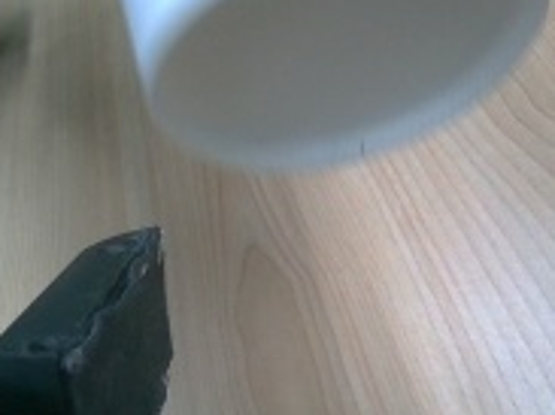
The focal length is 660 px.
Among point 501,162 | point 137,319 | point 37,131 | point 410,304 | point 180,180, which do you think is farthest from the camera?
point 37,131

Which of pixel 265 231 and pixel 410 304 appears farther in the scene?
pixel 265 231

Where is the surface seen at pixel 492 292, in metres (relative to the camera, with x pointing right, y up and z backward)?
(0.072, -0.028, -0.213)

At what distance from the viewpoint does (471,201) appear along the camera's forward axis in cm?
24.0

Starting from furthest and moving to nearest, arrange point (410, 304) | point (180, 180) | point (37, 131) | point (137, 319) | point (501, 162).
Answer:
point (37, 131) > point (180, 180) > point (501, 162) > point (410, 304) > point (137, 319)

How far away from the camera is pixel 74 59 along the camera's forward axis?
36.8 cm

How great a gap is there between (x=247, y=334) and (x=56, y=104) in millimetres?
183

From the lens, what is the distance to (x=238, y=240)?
0.836ft

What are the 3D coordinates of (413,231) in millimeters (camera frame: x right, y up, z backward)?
(50, -9, -237)

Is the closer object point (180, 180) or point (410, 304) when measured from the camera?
point (410, 304)

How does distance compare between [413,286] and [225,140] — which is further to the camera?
[413,286]

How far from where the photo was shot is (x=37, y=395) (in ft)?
0.218

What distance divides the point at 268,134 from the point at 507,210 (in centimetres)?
15.4

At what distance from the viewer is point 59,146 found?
1.051 feet

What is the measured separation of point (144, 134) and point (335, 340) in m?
0.146

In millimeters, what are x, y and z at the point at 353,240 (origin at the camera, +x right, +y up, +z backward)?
(28, -12, -241)

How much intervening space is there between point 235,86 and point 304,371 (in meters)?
0.138

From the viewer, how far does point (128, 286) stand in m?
0.082

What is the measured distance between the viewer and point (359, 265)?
23.4cm

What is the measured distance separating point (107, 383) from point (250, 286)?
16.6 centimetres

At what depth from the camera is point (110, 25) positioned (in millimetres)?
382

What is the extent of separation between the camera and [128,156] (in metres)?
0.304

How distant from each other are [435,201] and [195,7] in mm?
179
